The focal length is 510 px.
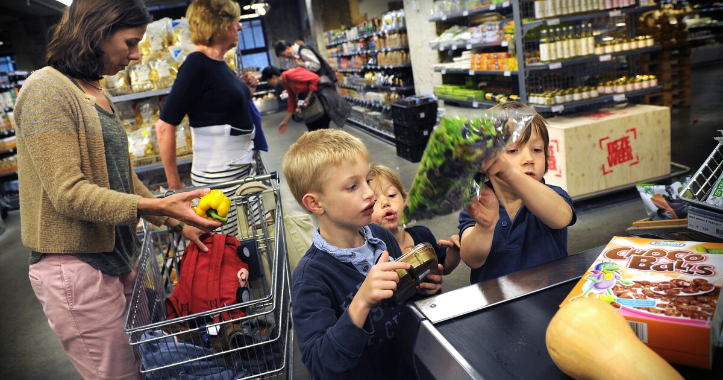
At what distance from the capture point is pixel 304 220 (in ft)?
9.02

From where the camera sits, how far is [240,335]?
1.70 meters

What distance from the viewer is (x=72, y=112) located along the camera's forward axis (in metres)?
1.59

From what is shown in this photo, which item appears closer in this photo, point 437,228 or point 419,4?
point 437,228

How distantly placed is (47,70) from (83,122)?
187 mm

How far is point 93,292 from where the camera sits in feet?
5.58

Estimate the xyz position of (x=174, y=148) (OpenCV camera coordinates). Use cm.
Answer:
(-106, -24, 288)

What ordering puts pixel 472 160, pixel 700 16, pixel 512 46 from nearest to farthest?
pixel 472 160 < pixel 512 46 < pixel 700 16

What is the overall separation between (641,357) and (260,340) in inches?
50.5

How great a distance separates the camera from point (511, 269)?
5.04ft

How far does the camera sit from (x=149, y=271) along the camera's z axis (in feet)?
6.71

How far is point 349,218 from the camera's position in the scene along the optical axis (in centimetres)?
131

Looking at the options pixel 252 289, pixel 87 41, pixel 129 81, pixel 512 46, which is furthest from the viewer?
pixel 512 46

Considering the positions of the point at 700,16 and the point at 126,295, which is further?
the point at 700,16

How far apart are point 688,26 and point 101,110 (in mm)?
16486

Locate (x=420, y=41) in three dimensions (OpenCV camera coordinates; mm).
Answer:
(930, -2317, 7930)

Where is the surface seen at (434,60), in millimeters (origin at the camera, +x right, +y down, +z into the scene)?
(1111, -1978, 7746)

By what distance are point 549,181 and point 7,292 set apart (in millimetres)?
5260

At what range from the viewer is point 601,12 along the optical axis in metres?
4.83

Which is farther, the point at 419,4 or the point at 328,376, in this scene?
the point at 419,4

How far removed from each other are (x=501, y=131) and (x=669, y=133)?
14.8 ft

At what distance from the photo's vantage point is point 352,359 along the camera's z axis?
108cm

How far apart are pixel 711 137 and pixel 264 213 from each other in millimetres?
6322
